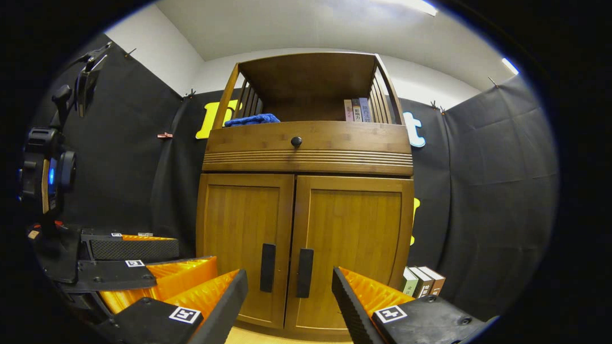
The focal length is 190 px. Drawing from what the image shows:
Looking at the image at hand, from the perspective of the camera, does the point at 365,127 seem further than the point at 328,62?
No

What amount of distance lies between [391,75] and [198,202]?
6.511 feet

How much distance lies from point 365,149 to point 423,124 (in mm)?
944

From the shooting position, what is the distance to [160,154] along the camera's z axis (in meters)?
0.908

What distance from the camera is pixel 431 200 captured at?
903 mm

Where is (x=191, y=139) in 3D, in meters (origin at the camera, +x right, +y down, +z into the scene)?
(-0.730, -0.257, 0.993)

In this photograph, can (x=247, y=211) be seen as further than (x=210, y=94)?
No

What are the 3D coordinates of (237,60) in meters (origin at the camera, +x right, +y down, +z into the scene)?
(-0.801, -1.637, 1.789)

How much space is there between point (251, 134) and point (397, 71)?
1.898 meters

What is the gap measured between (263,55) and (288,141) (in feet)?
6.923

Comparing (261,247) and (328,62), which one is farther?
(328,62)

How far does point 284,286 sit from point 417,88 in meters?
2.019

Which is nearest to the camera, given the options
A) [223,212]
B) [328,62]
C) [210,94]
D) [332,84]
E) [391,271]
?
[391,271]

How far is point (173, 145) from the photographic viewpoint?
979mm

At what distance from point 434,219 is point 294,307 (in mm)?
978

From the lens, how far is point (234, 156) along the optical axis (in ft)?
1.561

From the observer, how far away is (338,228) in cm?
39.3

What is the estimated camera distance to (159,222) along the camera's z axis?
802 mm

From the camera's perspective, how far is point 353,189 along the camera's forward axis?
1.341 feet

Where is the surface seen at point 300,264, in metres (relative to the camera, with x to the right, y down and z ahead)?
(-0.007, 0.236, 0.363)

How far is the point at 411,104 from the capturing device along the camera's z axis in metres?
1.089

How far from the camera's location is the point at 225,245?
1.368ft

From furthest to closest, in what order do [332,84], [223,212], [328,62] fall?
[332,84] → [328,62] → [223,212]
